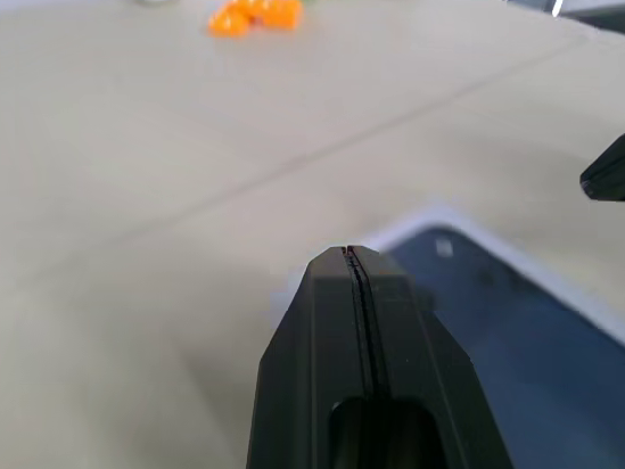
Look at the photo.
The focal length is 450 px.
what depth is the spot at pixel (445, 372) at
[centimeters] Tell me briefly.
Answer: Looking through the camera, the spot at pixel (445, 372) is about 6.2 cm away.
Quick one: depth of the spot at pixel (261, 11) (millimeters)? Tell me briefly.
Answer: The spot at pixel (261, 11) is at a depth of 383 mm.
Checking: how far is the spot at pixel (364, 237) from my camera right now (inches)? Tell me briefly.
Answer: The spot at pixel (364, 237) appears at a camera distance of 7.9 in.
